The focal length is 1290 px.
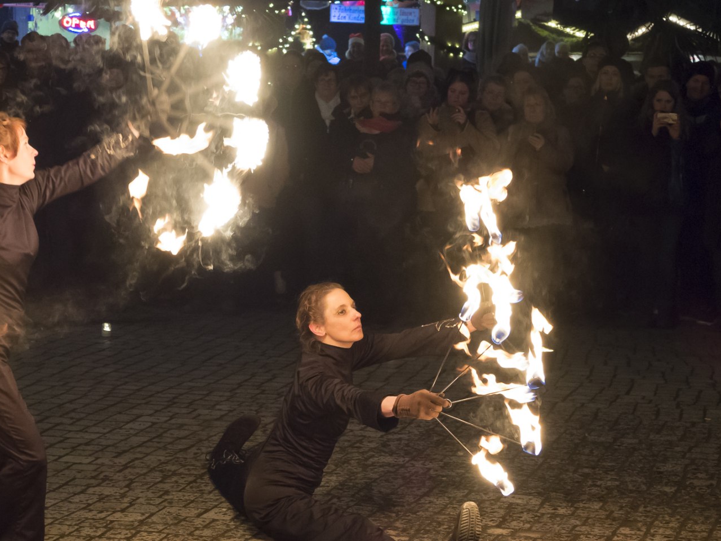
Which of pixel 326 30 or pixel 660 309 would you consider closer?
pixel 660 309

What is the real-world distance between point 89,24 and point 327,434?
20838 mm

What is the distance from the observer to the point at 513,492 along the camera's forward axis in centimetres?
596

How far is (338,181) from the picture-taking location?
10.8 meters

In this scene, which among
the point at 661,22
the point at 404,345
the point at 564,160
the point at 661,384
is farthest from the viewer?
the point at 661,22

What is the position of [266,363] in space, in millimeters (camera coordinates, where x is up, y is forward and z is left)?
(-656, 9080, 664)

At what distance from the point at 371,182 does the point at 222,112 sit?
1.37 metres

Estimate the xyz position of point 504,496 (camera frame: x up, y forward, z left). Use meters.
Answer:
(-1.01, 5.76, -0.65)

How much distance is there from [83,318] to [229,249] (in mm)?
1714

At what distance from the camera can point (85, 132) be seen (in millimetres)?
10760

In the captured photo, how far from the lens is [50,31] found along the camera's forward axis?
102 ft

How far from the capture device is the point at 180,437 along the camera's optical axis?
6.88 metres

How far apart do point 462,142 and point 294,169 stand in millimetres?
1622

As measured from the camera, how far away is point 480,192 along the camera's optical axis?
5.75 metres

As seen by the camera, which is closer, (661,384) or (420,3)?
(661,384)

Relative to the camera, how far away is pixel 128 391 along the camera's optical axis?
805 cm

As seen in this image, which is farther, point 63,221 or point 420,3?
point 420,3

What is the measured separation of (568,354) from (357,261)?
2.27 metres

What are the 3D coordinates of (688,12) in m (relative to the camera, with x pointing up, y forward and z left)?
(2.92, 14.66, -3.71)

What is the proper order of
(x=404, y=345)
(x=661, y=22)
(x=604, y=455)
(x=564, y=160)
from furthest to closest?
(x=661, y=22)
(x=564, y=160)
(x=604, y=455)
(x=404, y=345)

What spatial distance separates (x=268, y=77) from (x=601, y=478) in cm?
625

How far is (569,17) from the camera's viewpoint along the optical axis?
50.8 feet

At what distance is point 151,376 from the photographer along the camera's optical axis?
28.0 ft
